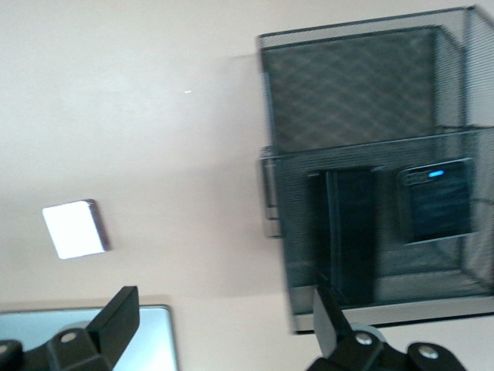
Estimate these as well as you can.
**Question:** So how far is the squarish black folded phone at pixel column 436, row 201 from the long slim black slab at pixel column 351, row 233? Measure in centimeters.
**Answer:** 9.3 cm.

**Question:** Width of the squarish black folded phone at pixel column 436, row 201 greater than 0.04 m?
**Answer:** Yes.

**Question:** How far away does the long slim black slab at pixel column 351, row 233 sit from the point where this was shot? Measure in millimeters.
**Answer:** 334 mm.

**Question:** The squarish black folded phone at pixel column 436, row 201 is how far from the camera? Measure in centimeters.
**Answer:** 31.4 cm.

